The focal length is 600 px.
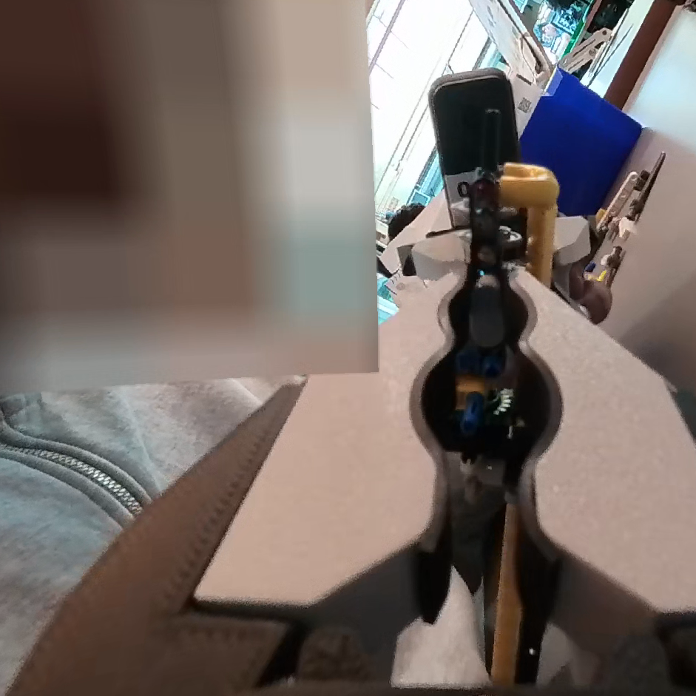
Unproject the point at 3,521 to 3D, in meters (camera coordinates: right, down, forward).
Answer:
(-0.110, 0.058, 0.241)

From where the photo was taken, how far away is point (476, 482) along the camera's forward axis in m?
0.185

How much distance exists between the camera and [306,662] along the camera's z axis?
2.45 inches

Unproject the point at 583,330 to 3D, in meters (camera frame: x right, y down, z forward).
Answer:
(0.044, -0.003, 0.101)

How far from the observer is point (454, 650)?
0.798ft

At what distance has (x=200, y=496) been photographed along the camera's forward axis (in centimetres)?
8.3

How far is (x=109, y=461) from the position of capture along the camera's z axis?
0.289m

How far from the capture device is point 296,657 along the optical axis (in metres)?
0.065

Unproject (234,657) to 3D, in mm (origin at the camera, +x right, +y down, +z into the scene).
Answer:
(-10, 30, 65)

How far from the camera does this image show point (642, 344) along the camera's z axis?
27.3 cm

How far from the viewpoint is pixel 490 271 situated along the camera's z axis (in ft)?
0.463

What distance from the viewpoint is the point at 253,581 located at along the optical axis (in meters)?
0.071
